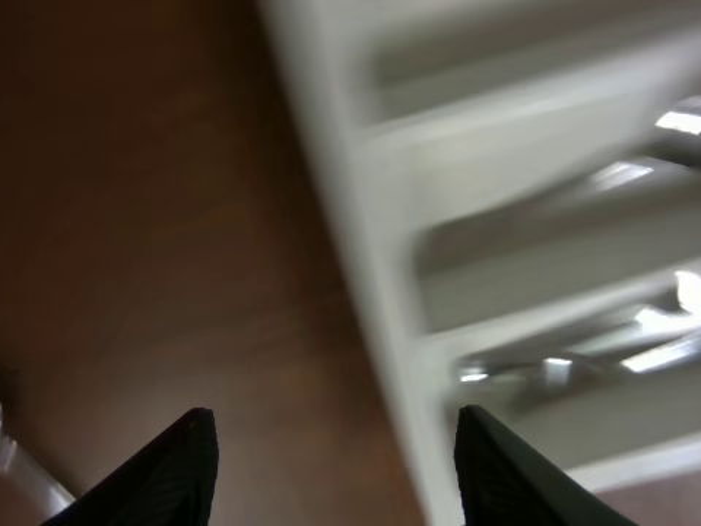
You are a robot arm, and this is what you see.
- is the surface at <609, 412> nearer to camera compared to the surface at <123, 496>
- No
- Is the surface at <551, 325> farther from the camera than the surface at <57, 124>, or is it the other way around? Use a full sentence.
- Between the surface at <57, 124> and the surface at <551, 325>, the one that lies farther from the camera is the surface at <551, 325>.
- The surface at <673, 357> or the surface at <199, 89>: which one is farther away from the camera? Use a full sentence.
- Depth comparison of the surface at <673, 357> and the surface at <199, 89>: the farther is the surface at <673, 357>.
